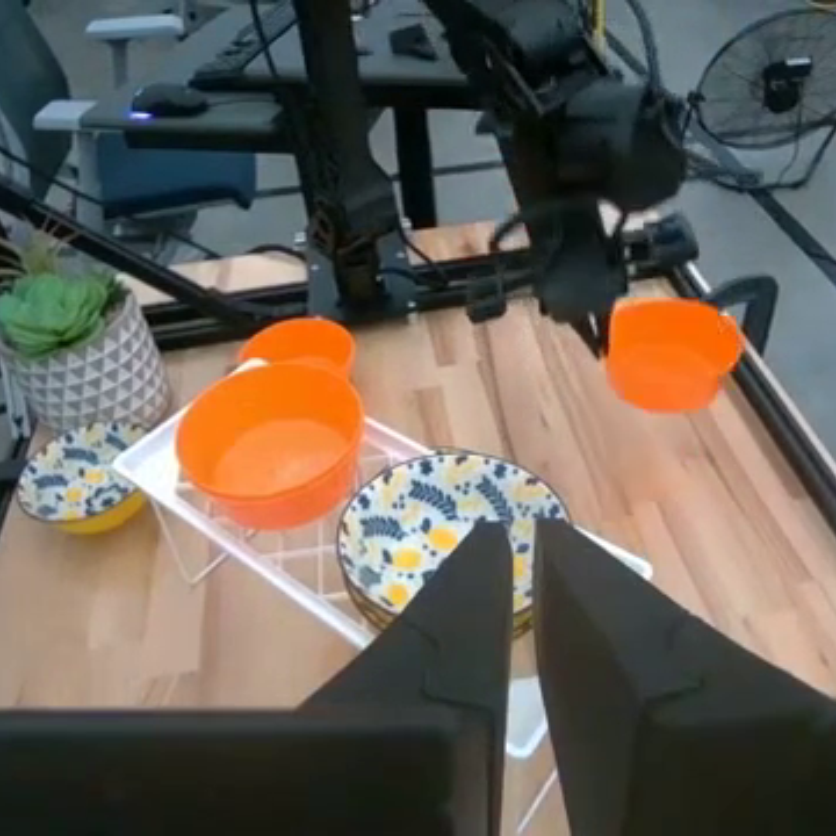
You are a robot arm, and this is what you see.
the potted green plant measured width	13.2 cm
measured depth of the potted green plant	67.5 cm
